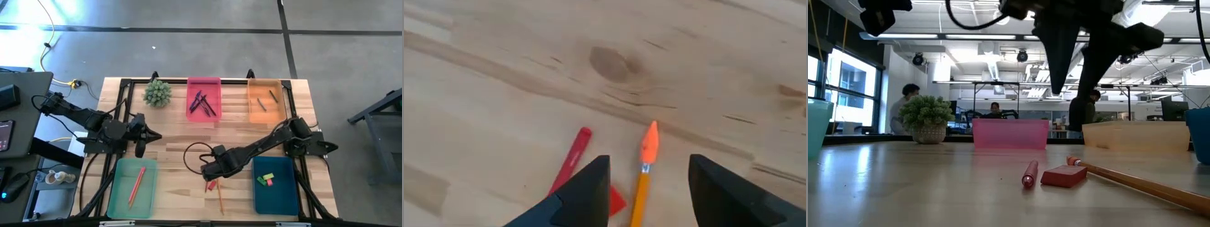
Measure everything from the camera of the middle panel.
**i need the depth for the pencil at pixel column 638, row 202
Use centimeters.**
18.8

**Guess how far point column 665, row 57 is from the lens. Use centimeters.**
17.3

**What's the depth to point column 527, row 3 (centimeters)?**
18.4

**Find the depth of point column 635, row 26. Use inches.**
6.8

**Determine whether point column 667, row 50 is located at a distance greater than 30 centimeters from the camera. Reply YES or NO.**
NO.

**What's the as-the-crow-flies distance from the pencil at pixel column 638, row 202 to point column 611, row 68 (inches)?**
3.4

